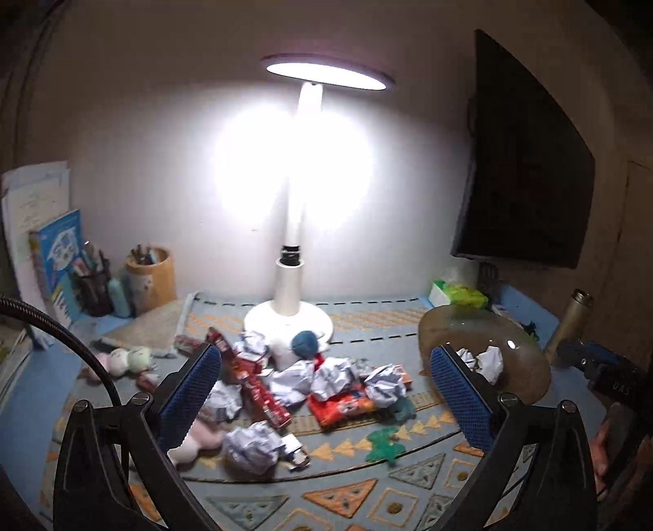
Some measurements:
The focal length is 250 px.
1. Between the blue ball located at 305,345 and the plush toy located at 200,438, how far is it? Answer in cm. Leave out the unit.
18.2
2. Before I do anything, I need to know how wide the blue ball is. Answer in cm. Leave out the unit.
3.7
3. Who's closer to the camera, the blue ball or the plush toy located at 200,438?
plush toy
